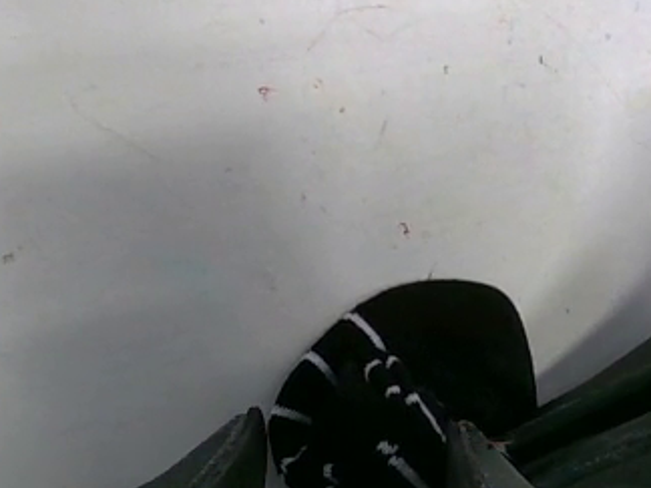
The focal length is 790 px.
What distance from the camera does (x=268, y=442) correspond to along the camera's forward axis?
0.161 meters

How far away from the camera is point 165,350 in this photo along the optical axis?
15.0 cm

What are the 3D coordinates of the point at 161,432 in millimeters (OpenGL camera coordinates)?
(-31, -36, -150)

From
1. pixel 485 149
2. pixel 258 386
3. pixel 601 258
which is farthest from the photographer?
pixel 601 258

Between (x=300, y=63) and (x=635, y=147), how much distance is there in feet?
0.341

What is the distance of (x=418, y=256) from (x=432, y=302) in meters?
0.011

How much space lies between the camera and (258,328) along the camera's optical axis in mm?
159

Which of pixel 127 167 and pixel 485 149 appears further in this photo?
pixel 485 149

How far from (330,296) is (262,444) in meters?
0.038

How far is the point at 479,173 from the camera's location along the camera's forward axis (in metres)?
0.185

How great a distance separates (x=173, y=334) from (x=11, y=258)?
0.104 feet

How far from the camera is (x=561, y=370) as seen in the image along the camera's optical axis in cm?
20.5

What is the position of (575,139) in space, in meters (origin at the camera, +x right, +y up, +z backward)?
(0.064, 0.026, -0.200)

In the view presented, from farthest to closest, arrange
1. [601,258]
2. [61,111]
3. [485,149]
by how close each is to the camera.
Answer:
[601,258], [485,149], [61,111]

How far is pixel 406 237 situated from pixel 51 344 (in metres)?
0.078

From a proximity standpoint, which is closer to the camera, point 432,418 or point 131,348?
point 131,348

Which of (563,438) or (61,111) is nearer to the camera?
(61,111)

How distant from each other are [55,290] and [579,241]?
13.1 centimetres

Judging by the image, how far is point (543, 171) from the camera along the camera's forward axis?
0.196 m

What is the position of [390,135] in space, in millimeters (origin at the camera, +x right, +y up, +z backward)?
(14, 23, -172)

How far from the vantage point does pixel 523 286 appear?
0.196 m

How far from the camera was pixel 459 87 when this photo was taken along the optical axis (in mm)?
180

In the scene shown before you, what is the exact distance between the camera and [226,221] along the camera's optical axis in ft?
0.507
